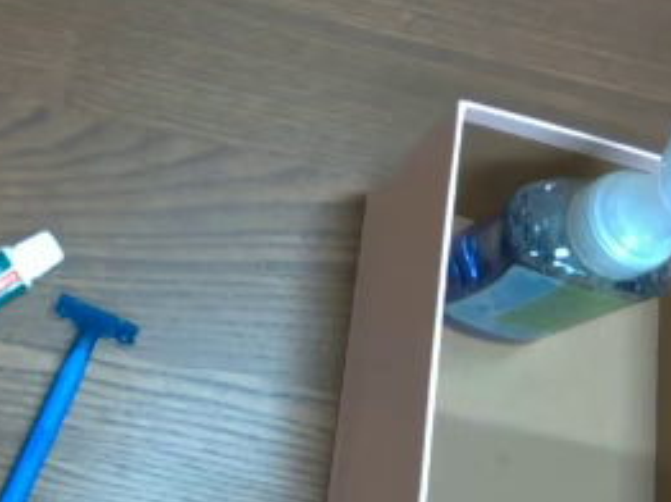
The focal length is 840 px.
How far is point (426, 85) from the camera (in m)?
0.472
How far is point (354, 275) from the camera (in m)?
0.436
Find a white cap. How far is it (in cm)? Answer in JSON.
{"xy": [37, 252], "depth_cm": 38.0}
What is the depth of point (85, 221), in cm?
41.0
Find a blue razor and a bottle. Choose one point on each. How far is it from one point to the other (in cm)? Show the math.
Blue razor: at (101, 323), depth ≈ 38.9 cm
Bottle: at (572, 254), depth ≈ 34.0 cm
Gap in the image plane ≈ 20.2 cm
Depth gap = 38.9 − 34.0 = 4.9 cm
Straight-line distance = √(gap in the image plane² + depth gap²) = √(20.2² + 4.9²) = 20.8 cm
